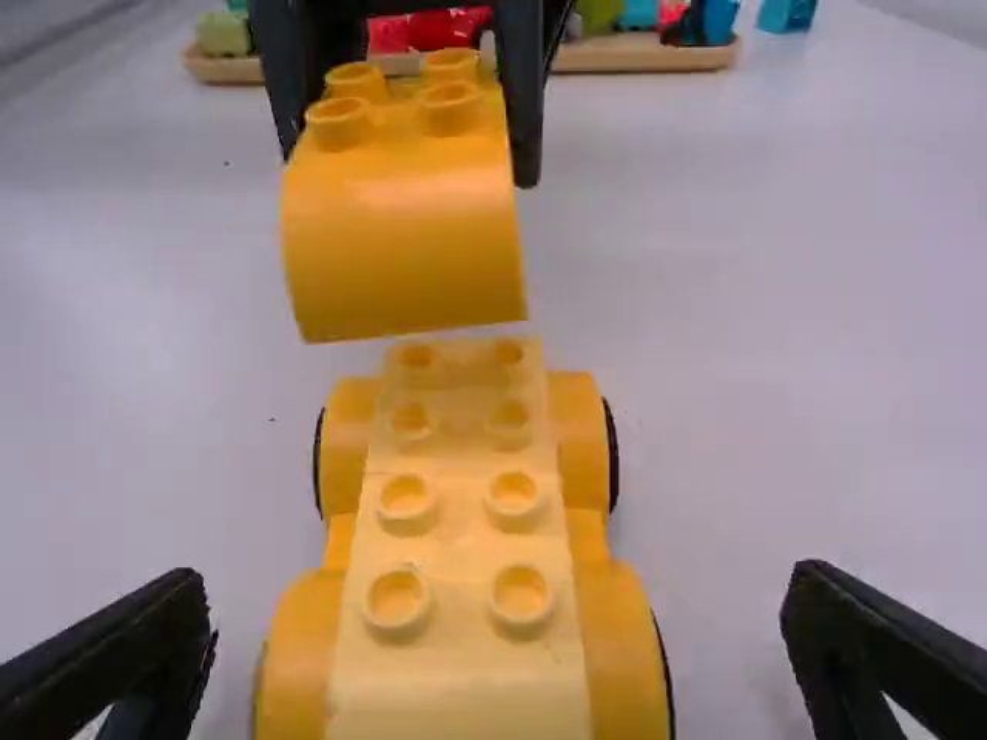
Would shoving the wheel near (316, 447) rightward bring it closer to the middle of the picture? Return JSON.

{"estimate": "yes"}

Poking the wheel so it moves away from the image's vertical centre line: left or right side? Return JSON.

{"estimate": "right"}

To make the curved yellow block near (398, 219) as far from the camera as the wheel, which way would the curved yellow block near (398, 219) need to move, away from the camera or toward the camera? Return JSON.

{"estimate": "away from the camera"}

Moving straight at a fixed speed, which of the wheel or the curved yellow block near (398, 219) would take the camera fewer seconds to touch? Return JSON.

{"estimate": "the curved yellow block"}

